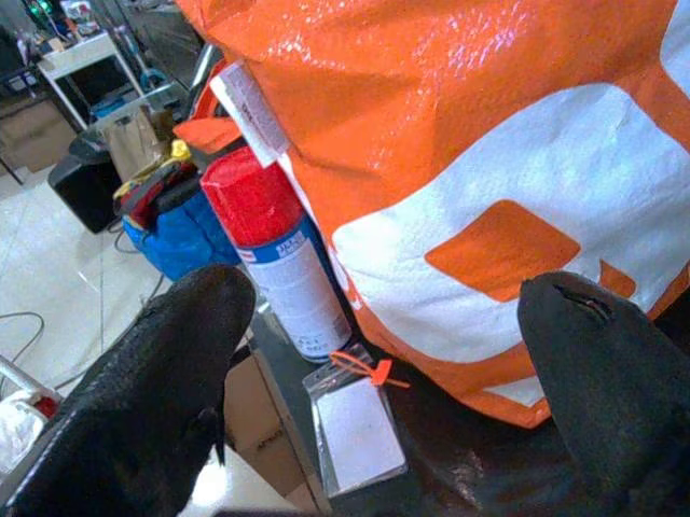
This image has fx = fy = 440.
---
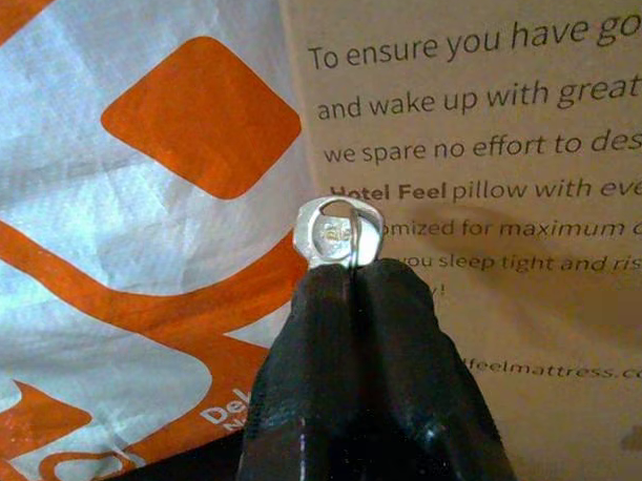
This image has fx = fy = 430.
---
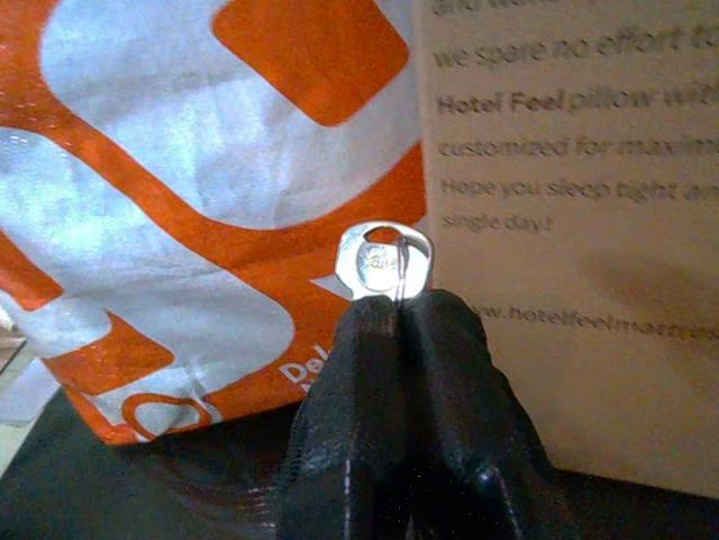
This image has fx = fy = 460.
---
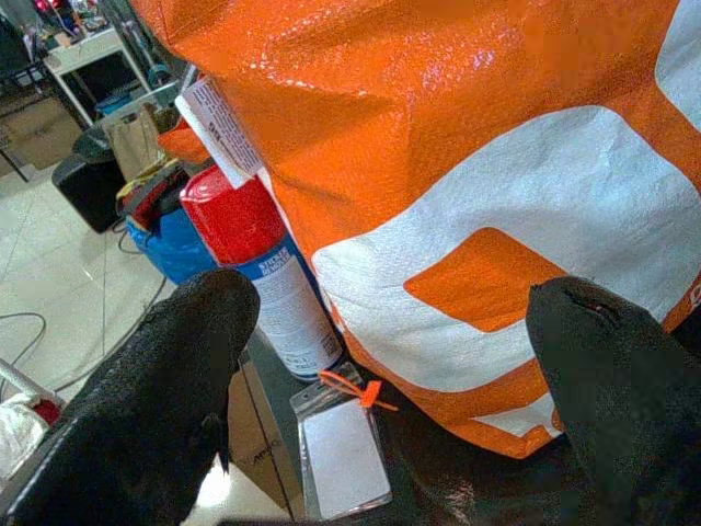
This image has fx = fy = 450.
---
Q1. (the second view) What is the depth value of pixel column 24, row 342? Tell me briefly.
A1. Pixel column 24, row 342 sits about 8.0 inches away.

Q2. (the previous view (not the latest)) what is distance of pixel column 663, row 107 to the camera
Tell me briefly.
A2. Approximately 4.5 inches.

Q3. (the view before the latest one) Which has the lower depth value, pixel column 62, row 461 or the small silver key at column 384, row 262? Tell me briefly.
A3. That's the small silver key at column 384, row 262.

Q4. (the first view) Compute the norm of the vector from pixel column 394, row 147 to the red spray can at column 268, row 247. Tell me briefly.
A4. Roughly 5.2 inches in a straight line.

